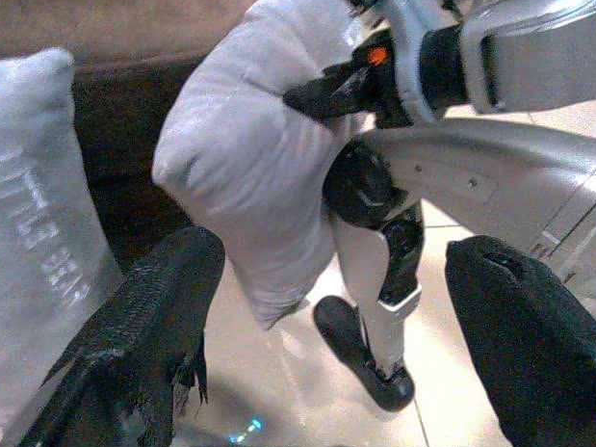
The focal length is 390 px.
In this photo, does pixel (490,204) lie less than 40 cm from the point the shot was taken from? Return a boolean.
true
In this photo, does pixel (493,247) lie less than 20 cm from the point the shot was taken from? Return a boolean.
true
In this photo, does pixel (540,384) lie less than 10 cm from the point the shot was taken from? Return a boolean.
true
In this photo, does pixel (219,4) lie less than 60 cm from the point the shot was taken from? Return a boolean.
true
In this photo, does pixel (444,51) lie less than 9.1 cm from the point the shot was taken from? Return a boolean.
false
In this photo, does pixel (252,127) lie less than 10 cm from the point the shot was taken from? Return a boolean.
false
